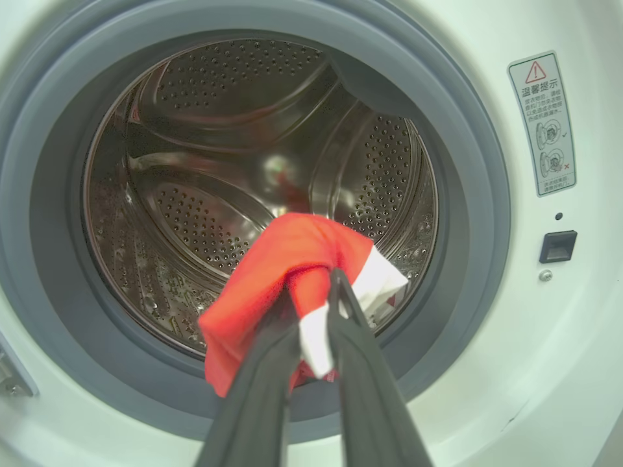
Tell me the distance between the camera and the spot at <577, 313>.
0.222m.
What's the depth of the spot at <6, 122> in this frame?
0.154m.
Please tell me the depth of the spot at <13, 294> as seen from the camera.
0.195m.
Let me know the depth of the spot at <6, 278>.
0.190m.
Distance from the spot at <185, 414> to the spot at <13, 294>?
0.155m.
